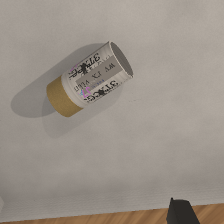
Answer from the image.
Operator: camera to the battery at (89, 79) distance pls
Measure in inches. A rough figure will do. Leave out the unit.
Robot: 6
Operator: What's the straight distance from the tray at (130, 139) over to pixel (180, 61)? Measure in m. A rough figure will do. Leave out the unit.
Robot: 0.07
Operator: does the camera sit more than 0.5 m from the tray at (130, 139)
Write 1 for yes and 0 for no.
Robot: 0
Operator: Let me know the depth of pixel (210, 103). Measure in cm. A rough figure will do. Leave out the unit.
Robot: 19
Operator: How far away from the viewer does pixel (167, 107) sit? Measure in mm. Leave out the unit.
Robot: 194
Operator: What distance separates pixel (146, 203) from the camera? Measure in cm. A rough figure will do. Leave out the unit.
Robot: 23
